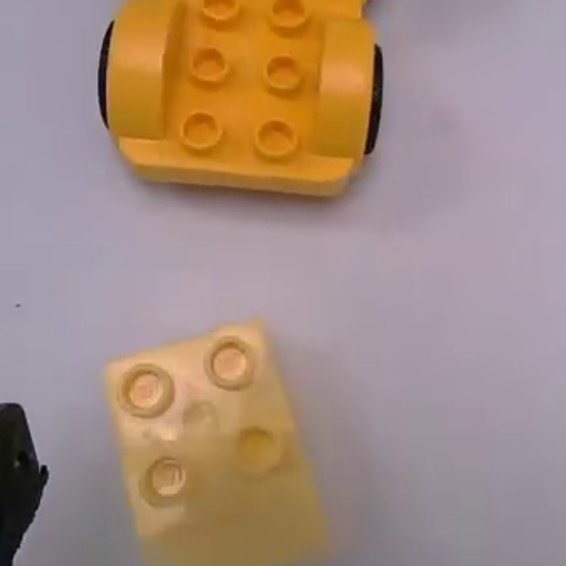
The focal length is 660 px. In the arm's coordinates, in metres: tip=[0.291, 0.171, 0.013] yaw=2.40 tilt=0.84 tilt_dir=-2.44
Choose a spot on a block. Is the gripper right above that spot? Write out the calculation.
Block: at (214, 465)
Where the gripper would land: (324, 445)
Error right in the picture ≈ -0.022 m
Error up in the picture ≈ -0.004 m
Picture right, in the arm's axes = (cos(yaw), sin(yaw)) = (cos(2.40), sin(2.40)) = (-0.737, 0.675)
Picture up, in the arm's axes = (-sin(yaw), cos(yaw)) = (-0.675, -0.737)
Move = error right × picture right + error up × picture up = -0.022 × (-0.737, 0.675) + (-0.004) × (-0.675, -0.737) = (0.019, -0.012) m
New position = tip + move = (0.291, 0.171) + (0.019, -0.012) = (0.310, 0.159) m
Distance to move = √(0.019² + (-0.012)²) = 0.022 m
Lined up (within 0.02 m)? 0.022 ≥ 0.02, so no
